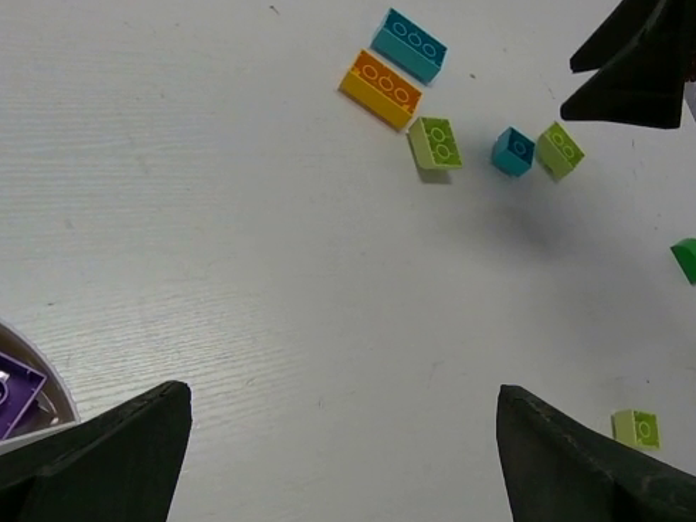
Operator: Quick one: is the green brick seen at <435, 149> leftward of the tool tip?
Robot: No.
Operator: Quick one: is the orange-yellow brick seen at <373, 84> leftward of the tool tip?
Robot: No.
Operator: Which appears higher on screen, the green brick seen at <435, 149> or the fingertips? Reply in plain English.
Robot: The green brick seen at <435, 149> is higher in the picture.
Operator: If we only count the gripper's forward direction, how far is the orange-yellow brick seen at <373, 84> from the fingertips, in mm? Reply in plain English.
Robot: Measured along the approach axis, the fingertips are short of the orange-yellow brick seen at <373, 84> by 372 mm.
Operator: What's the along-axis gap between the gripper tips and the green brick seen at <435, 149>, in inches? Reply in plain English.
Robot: The fingertips would come level with the green brick seen at <435, 149> after a forward move of 13.1 in.
